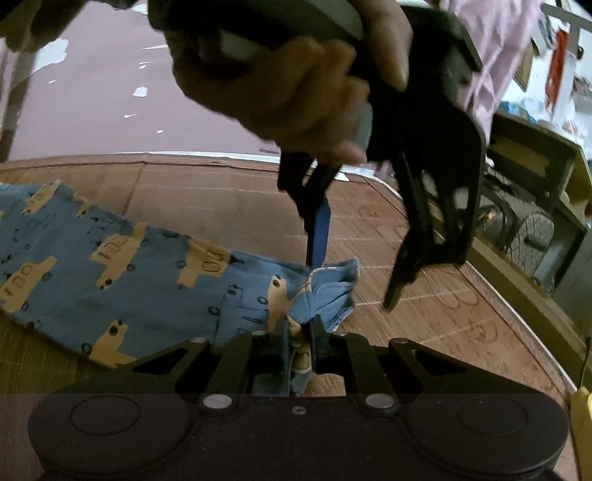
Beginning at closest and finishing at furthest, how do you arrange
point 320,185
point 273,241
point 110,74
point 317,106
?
point 317,106 < point 320,185 < point 273,241 < point 110,74

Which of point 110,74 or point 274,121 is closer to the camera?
point 274,121

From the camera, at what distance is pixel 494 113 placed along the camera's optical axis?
56.6 cm

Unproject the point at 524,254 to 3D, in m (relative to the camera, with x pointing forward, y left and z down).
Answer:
(0.439, -0.468, -0.003)

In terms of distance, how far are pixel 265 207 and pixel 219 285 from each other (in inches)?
6.93

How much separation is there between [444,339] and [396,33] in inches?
10.40

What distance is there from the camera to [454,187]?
11.2 centimetres

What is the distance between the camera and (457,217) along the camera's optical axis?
0.385ft

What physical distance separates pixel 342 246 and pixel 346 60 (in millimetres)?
274

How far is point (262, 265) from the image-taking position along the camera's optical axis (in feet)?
0.859

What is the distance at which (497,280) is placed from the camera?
1.195ft

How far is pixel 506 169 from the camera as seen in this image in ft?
1.846

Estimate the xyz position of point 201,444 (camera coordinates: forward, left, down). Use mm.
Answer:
(41, 19, 36)

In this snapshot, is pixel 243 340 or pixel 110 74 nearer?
pixel 243 340

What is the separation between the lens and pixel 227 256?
25.9cm

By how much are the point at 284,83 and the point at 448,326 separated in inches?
11.18

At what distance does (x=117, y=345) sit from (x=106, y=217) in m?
0.177

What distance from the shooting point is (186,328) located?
0.600 ft

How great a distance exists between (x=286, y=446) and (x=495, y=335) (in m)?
0.337

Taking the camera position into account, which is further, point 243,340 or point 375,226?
point 375,226

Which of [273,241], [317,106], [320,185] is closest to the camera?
[317,106]

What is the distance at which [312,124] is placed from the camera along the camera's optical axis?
95mm

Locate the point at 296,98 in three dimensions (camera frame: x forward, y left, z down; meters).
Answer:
(0.083, 0.001, -0.053)
